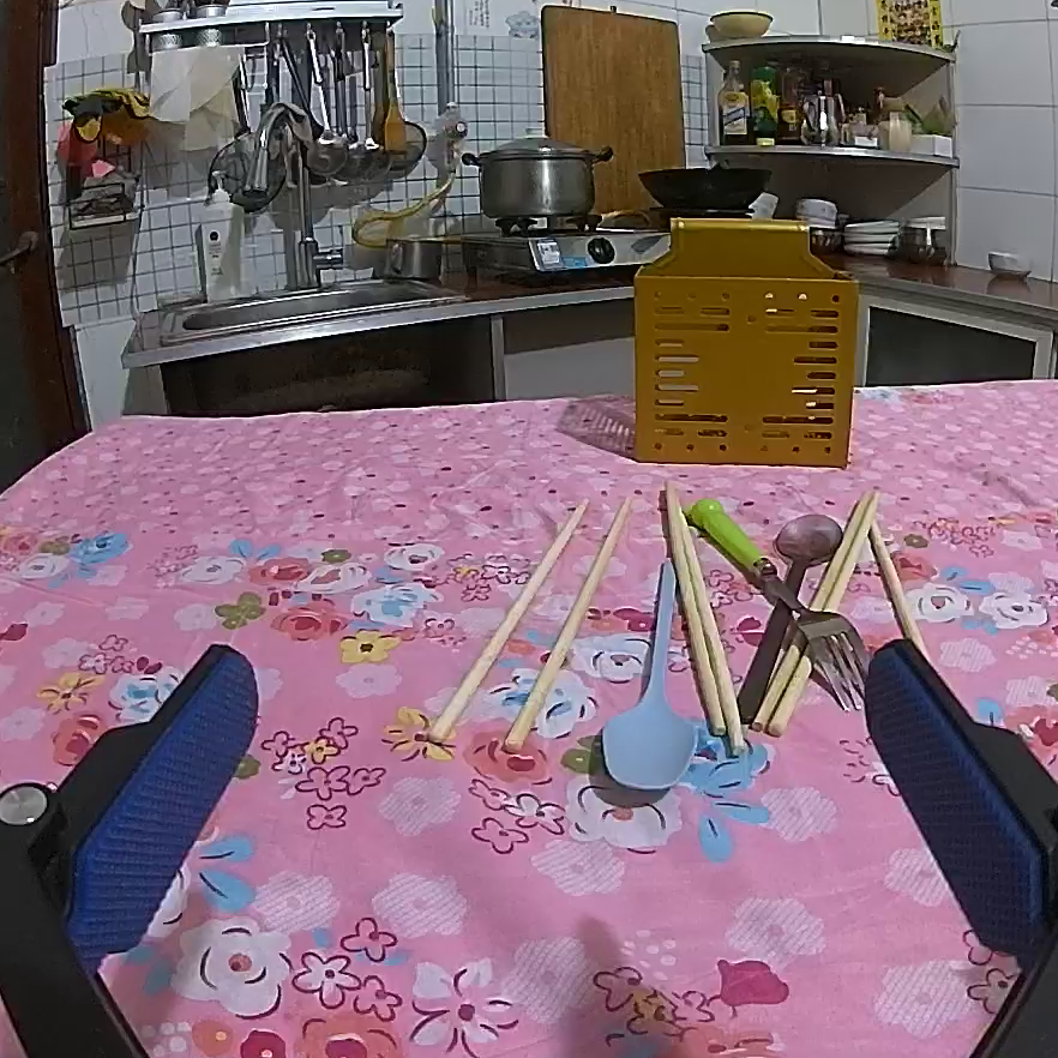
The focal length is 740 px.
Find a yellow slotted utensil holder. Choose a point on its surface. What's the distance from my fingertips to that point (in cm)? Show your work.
Where the fingertips would meet: at (553, 637), depth ≈ 13.1 cm
Yellow slotted utensil holder: at (746, 359), depth ≈ 47.9 cm
Forward = object depth - fingertip depth = 47.9 - 13.1 = 34.8 cm
Right of the fingertips ≈ 12.7 cm
Down from the fingertips ≈ -9.1 cm
Total distance = sqrt(forward^2 + right^2 + down^2) = sqrt(34.8^2 + 12.7^2 + (-9.1)^2) = 38.1 cm
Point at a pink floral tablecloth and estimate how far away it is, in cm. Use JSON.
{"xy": [342, 521], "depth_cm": 42.6}
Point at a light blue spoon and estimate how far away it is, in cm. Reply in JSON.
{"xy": [648, 701], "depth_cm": 26.1}
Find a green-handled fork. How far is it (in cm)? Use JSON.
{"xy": [780, 599], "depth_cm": 32.2}
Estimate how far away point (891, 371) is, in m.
1.591
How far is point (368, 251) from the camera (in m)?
1.603
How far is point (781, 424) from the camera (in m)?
0.489
